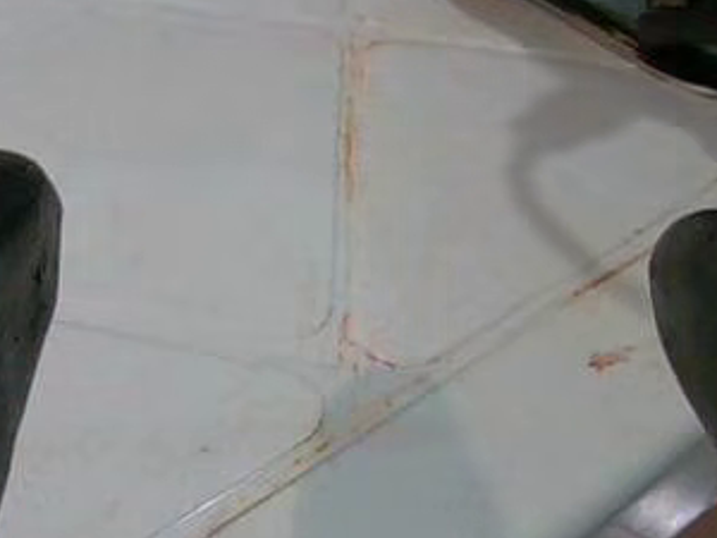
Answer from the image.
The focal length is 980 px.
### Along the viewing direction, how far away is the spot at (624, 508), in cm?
15.4cm.

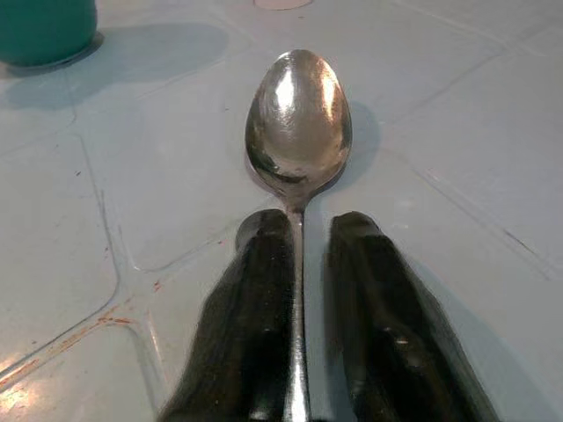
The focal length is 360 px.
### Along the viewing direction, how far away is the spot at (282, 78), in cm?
12.8cm.

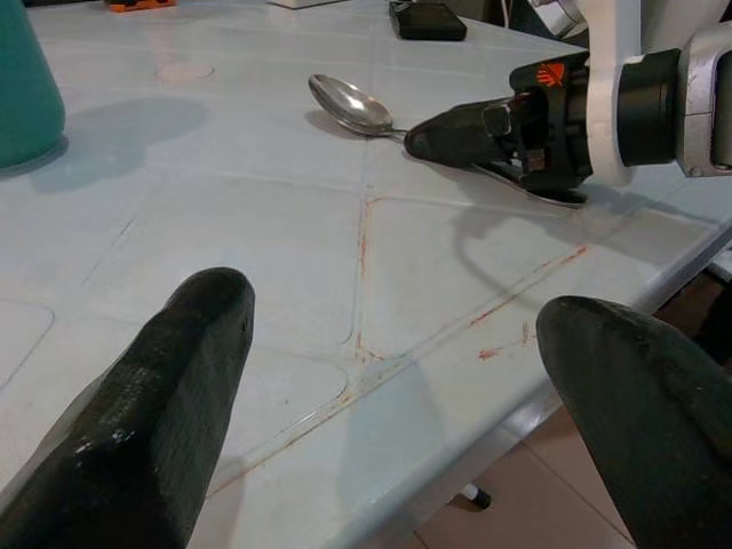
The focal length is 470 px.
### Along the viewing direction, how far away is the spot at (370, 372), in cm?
15.4cm.

